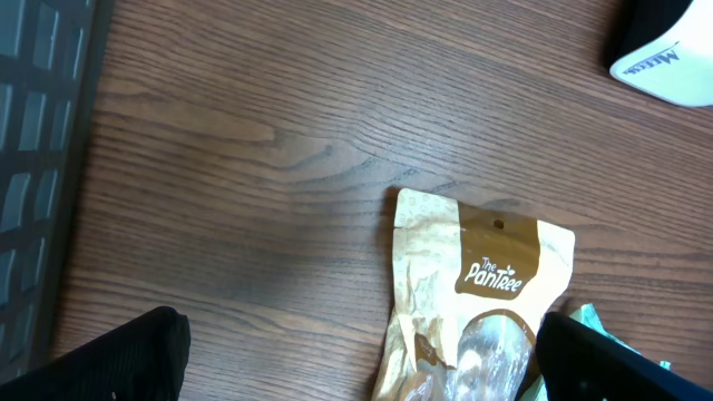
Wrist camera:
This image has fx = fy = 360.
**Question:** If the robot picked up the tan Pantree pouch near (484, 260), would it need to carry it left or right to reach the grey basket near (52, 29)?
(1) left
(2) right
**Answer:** (1) left

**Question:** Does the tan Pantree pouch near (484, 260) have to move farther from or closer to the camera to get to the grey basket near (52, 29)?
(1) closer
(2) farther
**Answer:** (1) closer

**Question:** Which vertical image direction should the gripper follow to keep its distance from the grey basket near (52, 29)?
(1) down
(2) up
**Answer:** (1) down

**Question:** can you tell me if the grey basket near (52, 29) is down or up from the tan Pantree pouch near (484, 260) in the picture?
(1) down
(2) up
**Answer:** (2) up

